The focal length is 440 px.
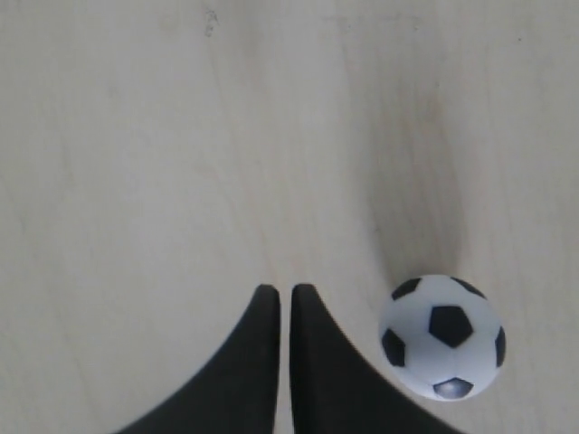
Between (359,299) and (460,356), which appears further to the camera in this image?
(359,299)

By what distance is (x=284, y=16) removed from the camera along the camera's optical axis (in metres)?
0.14

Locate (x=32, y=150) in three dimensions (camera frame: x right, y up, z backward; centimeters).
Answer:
(-8.8, 1.6, -15.5)

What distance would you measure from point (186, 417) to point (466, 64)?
0.12m

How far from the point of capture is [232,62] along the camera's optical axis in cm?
14.3

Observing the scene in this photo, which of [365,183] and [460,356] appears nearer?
[460,356]

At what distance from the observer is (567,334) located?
0.478 ft

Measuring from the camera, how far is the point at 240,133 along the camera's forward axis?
14.6 cm

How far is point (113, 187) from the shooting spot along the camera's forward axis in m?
0.15

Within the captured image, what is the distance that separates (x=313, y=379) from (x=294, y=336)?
0.02m

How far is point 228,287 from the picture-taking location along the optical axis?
0.509 feet

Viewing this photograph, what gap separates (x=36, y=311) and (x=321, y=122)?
0.12 metres

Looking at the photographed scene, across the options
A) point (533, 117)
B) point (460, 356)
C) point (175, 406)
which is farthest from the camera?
point (533, 117)

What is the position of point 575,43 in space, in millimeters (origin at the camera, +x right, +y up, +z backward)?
(85, 45, -132)

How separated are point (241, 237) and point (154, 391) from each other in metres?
0.07

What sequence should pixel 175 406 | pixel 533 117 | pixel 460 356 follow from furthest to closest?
pixel 533 117 → pixel 460 356 → pixel 175 406

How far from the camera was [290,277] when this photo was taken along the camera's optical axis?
0.499 ft

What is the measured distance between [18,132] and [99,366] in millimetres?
88

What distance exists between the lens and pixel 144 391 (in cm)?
16.5

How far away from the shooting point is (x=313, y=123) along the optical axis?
14.3 cm

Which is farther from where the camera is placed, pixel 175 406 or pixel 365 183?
pixel 365 183

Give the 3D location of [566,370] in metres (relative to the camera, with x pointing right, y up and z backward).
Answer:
(0.091, -0.056, -0.147)

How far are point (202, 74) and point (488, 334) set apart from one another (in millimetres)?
113
